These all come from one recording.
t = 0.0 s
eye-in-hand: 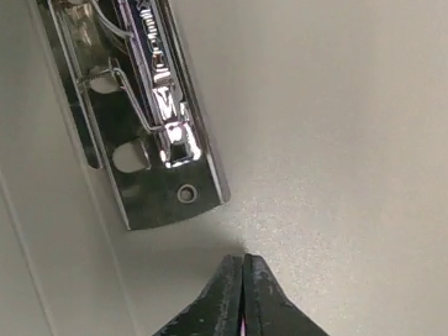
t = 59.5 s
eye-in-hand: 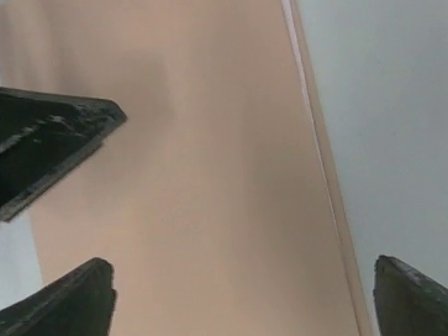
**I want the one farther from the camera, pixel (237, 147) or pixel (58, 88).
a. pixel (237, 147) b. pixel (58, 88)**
b

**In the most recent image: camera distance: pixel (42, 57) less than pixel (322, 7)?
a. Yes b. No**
b

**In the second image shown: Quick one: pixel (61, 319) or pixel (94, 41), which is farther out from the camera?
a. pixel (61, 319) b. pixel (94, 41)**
b

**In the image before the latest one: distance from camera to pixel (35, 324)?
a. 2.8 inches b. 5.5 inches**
b

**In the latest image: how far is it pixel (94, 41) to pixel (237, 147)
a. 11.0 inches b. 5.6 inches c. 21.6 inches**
b

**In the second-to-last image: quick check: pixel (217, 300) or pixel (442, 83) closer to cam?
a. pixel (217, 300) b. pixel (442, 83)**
a

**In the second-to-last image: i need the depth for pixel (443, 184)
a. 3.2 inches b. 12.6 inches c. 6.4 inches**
c

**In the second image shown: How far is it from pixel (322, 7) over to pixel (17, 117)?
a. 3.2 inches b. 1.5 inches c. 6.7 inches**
c

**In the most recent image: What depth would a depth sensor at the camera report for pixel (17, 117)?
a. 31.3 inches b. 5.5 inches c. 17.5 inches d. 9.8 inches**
d

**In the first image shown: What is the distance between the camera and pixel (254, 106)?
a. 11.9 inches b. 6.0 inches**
b

